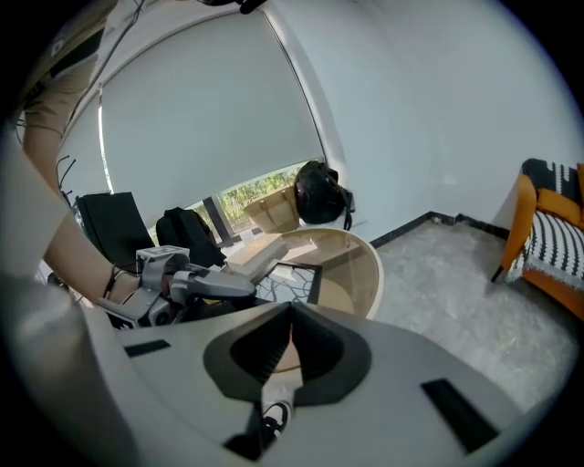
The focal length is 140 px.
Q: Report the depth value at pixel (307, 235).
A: about 0.641m
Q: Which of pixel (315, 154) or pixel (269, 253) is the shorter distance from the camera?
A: pixel (269, 253)
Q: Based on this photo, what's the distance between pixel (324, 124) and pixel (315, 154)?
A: about 0.210m
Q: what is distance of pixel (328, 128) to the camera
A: about 0.729m
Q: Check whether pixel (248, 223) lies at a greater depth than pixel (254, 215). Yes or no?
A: yes
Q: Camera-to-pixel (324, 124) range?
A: about 0.744m
